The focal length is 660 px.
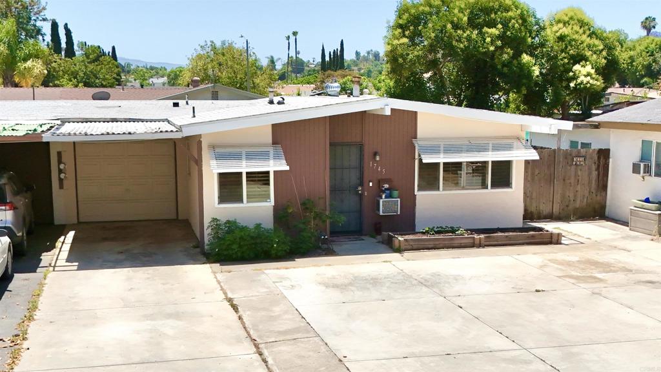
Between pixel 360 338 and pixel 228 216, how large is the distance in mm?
5191

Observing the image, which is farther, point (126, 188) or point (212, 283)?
point (126, 188)

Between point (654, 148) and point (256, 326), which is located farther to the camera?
point (654, 148)

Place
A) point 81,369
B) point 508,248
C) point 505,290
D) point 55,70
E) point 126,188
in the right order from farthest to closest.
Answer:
point 55,70 → point 126,188 → point 508,248 → point 505,290 → point 81,369

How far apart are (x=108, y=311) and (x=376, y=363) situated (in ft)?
12.6

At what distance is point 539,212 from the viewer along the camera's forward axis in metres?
15.8

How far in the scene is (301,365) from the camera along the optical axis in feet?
23.2

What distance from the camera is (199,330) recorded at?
809 cm

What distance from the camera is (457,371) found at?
22.6 ft

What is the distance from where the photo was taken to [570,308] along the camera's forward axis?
909 centimetres

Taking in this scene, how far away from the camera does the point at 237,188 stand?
1238 cm

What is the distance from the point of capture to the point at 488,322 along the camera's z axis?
8.48 m

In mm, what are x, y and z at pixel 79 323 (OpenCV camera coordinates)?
(-3154, 1729, 8250)

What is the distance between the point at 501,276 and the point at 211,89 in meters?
23.1

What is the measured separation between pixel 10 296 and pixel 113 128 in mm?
3870

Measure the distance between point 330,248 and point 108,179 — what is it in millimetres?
6070

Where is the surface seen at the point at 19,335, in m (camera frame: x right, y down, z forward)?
(-3.64, 1.75, 7.70)

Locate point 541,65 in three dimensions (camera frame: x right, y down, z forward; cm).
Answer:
(1095, -625, 3416)

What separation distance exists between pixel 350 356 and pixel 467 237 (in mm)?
6235

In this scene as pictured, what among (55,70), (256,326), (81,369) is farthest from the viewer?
(55,70)

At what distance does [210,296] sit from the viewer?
31.4 ft

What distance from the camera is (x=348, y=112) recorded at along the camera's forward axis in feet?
40.9

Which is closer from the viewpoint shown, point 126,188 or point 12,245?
point 12,245
